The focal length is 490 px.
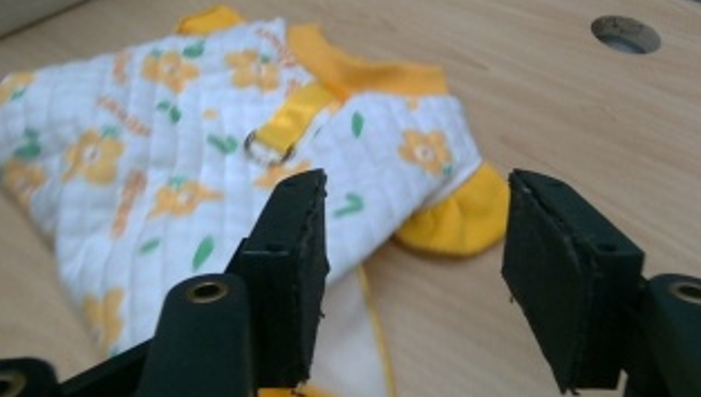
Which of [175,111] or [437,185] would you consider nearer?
[437,185]

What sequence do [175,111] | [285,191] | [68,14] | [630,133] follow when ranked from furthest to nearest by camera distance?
[68,14] → [630,133] → [175,111] → [285,191]

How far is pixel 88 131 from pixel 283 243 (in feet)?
0.61

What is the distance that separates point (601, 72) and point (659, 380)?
28.9 centimetres

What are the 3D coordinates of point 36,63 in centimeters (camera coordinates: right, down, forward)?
(-19.4, -8.4, 30.6)

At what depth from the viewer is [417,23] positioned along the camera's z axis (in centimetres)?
33.6

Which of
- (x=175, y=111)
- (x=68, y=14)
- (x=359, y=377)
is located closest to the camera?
(x=359, y=377)

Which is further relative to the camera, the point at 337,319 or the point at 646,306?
the point at 337,319

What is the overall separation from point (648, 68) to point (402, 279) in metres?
0.23

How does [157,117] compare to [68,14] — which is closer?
[157,117]

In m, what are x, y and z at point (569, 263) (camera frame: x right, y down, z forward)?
(0.034, 0.010, 0.074)

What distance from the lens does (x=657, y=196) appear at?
241 millimetres

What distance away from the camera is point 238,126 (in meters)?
0.25

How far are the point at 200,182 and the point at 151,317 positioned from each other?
2.70 inches

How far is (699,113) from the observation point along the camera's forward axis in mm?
281

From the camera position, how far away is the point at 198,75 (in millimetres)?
260

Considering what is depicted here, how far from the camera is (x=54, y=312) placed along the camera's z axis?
203 millimetres

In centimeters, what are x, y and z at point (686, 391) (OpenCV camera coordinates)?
(3.8, 2.2, 5.3)

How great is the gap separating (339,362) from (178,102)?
149 mm

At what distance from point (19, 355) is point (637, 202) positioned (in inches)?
11.14

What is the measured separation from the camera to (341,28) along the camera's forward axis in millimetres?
332

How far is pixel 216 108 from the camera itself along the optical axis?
0.25m

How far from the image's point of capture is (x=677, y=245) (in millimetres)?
223
